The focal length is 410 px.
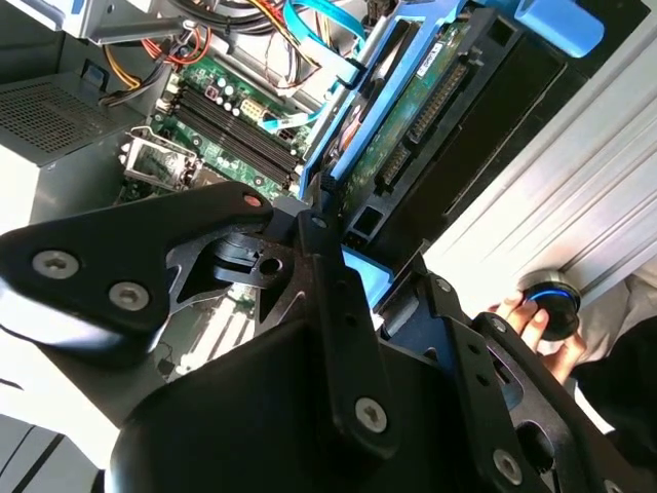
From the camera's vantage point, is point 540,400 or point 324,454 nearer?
point 324,454

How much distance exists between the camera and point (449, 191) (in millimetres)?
121

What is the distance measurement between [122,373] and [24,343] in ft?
0.050

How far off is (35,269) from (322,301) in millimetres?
51

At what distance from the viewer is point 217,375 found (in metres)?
0.067

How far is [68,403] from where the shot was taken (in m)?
0.064

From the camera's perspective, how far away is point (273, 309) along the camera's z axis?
0.107 metres

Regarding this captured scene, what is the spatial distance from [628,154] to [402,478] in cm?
43.3

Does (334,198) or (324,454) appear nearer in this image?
(324,454)

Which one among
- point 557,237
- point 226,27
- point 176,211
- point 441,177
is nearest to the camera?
point 176,211

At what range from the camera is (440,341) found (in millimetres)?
100

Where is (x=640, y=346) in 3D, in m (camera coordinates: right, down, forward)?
(0.526, 0.171, 0.675)

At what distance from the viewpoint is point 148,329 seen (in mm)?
66

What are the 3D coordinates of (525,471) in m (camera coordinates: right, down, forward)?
(0.034, 0.039, 0.070)

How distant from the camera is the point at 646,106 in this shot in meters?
0.357

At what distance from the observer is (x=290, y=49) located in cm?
33.8

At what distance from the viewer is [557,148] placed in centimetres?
38.6

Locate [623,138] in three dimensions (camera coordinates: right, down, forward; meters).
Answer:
(0.275, -0.099, 0.372)

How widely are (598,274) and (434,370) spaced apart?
1.461 feet

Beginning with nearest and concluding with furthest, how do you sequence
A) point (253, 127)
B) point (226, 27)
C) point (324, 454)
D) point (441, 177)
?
point (324, 454)
point (441, 177)
point (226, 27)
point (253, 127)

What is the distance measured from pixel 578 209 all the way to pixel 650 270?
408 mm

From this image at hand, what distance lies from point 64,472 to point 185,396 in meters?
1.421

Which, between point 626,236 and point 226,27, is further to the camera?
point 626,236
